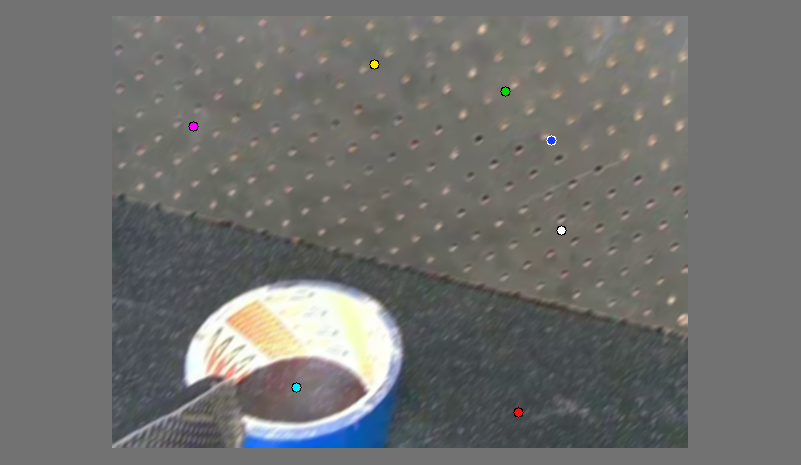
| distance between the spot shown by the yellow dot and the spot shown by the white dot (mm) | 159 |
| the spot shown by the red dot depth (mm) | 290 |
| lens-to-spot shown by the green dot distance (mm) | 320 |
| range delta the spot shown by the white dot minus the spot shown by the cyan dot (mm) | 58 |
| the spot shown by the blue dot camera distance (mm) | 325 |
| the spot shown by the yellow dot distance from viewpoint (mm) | 332 |
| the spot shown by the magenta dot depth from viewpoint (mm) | 378 |
